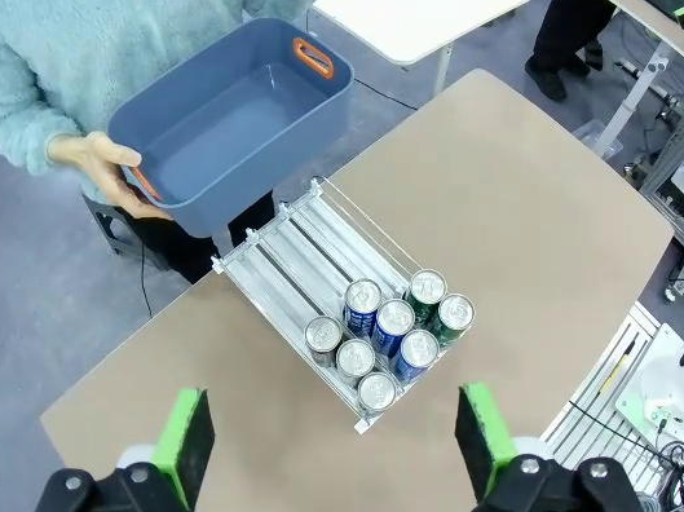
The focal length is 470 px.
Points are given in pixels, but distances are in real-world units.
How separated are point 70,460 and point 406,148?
85.8cm

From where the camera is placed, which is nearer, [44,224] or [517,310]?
[517,310]

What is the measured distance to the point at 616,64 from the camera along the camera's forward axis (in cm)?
232.7

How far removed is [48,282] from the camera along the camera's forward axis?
168.7 cm

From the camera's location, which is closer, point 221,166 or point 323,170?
point 221,166

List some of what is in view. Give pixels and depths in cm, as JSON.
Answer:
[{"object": "dispenser", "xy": [296, 260], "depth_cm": 80.0}, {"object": "table", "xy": [528, 207], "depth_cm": 85.4}]

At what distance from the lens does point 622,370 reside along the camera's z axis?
0.86m

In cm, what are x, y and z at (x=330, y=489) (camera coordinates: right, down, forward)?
(-1.7, 35.8, 65.4)

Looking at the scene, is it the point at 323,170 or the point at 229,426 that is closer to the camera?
the point at 229,426

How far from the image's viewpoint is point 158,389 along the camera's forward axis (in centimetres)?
70.8

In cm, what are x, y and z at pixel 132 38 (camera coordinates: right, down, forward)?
(-28.9, -30.1, 55.0)

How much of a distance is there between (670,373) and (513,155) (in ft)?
1.83

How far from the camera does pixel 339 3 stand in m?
1.11

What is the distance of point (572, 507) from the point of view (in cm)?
9.1

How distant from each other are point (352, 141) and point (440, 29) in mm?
981

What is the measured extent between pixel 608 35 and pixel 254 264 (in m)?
2.90

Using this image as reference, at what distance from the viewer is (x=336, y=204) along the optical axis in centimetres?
84.7

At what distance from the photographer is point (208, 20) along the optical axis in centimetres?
62.8
